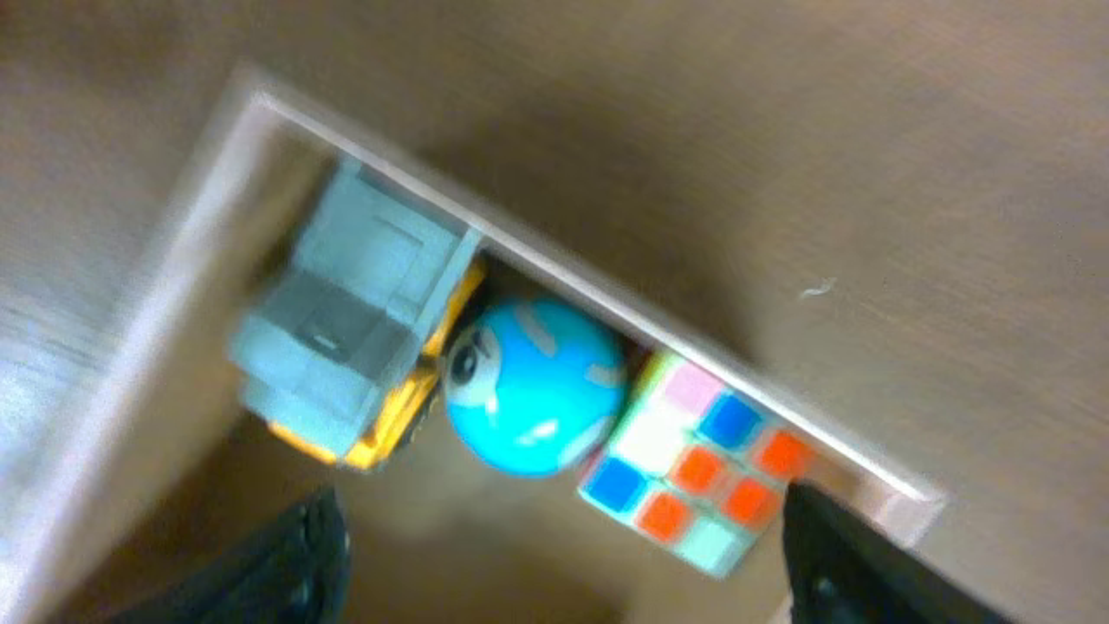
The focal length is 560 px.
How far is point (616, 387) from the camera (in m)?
0.181
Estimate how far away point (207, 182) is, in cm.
13.4
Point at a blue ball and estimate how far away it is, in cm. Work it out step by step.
Pixel: (538, 380)
Edge pixels: (452, 346), (610, 425)
Size in pixels = sqrt((610 - 452)^2 + (425 - 346)^2) = 177 px
Actual size ≈ 5.6 cm
Distance from the camera = focal length * actual size / size in pixels = 560 * 5.6 / 177 = 17.7 cm
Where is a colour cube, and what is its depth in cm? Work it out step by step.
Pixel: (699, 461)
Edge pixels: (652, 539), (739, 394)
Size in pixels = sqrt((739 - 652)^2 + (539 - 394)^2) = 169 px
Actual size ≈ 5.6 cm
Distance from the camera = focal length * actual size / size in pixels = 560 * 5.6 / 169 = 18.6 cm
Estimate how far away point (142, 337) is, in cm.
13.8
